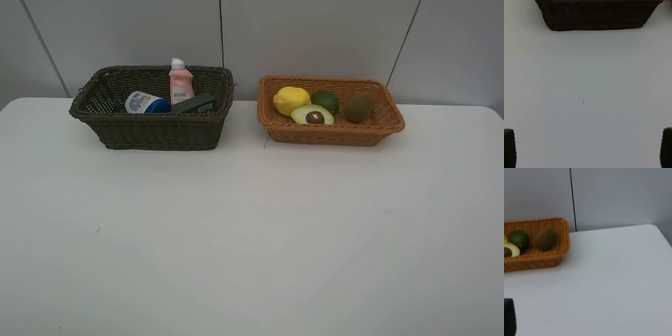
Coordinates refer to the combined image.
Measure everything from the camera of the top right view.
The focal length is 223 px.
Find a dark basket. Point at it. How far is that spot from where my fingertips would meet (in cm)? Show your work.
Where the fingertips would meet: at (588, 135), depth ≈ 12.4 cm
Dark basket: at (595, 15), depth ≈ 50.0 cm
Ahead = object depth - fingertip depth = 50.0 - 12.4 = 37.6 cm
Right of the fingertips ≈ 2.6 cm
Down from the fingertips ≈ -17.7 cm
Total distance = √(ahead² + right² + down²) = √(37.6² + 2.6² + (-17.7)²) = 41.6 cm
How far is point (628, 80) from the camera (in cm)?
46.5
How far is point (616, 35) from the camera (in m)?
0.543
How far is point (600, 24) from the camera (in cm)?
52.9
